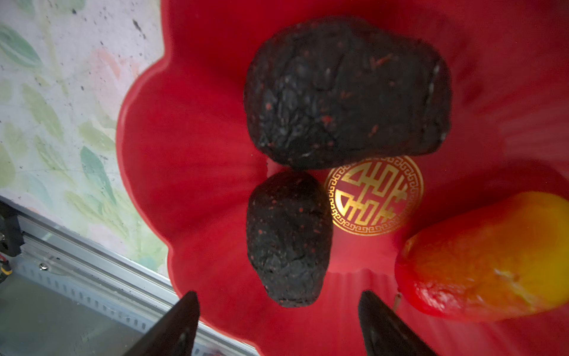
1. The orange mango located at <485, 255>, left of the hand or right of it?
right
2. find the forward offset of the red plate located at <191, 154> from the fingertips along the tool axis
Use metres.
approx. 0.037 m
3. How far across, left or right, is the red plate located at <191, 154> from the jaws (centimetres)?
left 4.7 cm
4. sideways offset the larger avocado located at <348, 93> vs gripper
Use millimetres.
right 19 mm
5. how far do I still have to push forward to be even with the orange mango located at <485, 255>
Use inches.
approx. 0.3 in
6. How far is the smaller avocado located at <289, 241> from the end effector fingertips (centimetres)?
approx. 2.8 cm
